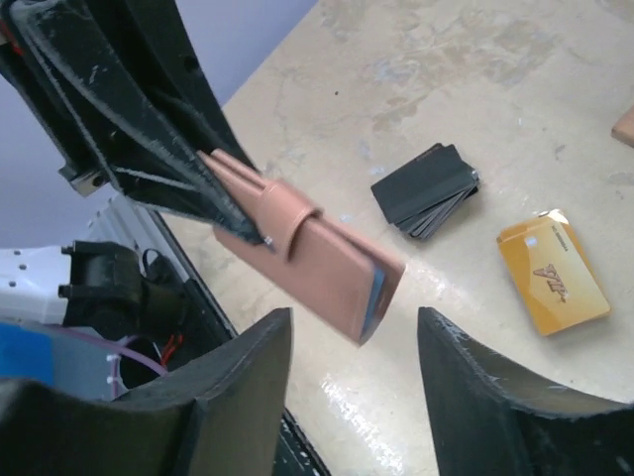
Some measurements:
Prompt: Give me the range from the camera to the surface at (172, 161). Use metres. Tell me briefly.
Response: I'd say 0.193 m.

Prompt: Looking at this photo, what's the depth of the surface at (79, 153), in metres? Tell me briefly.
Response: It's roughly 0.218 m from the lens.

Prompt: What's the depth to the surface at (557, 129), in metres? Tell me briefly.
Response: Looks like 0.400 m.

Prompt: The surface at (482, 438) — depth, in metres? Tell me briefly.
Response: About 0.070 m.

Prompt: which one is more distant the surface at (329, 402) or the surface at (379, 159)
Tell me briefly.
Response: It's the surface at (379, 159).

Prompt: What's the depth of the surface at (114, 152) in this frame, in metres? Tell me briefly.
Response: Close to 0.213 m.

